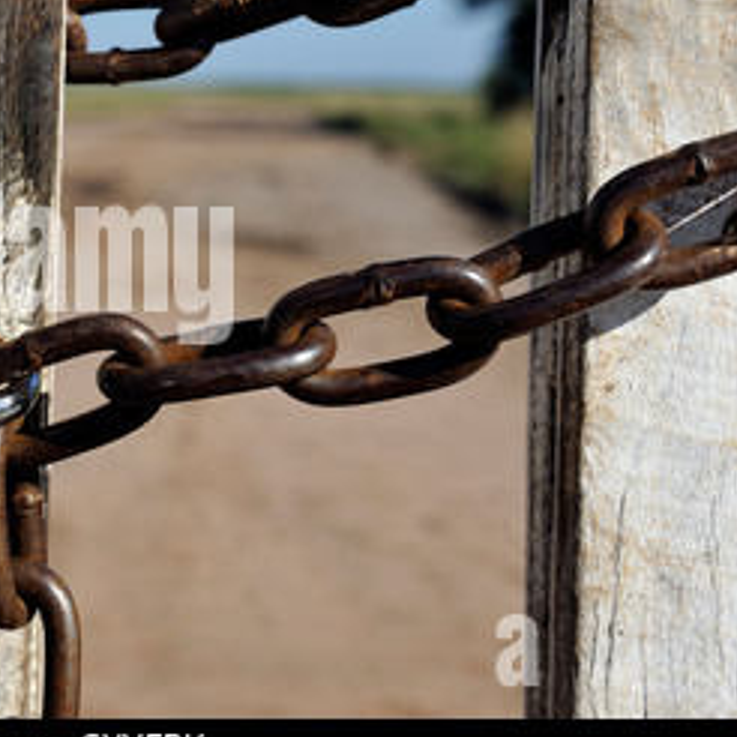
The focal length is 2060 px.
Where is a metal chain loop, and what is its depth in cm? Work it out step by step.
Location: (384, 295)
Endpoints: (283, 387), (498, 298)
Apparent span = √((498 - 283)² + (387 - 298)²) = 233 px
Actual span ≈ 5.0 cm
Depth = focal length × actual span / apparent span = 2060 × 5.0 / 233 = 44.2 cm
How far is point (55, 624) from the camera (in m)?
0.445
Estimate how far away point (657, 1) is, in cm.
46.9
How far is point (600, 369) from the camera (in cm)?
47.6
